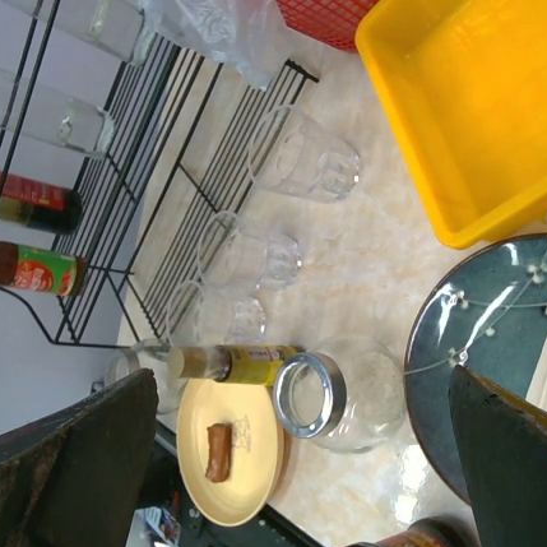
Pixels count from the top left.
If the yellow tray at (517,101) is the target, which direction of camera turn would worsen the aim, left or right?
Left
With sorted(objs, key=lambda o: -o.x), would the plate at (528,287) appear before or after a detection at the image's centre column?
Before
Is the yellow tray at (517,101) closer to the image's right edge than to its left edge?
Yes
